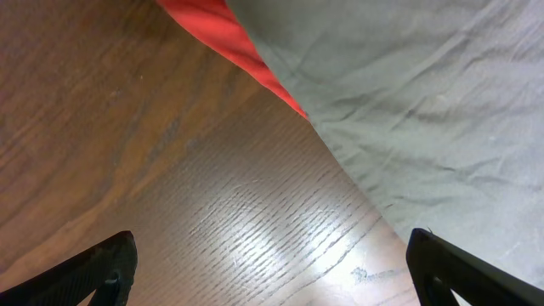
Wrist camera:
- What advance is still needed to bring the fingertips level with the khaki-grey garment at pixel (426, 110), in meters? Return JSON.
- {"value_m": 0.125}
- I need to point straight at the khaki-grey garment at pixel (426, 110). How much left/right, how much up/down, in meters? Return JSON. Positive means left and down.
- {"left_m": -0.115, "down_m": -0.015}
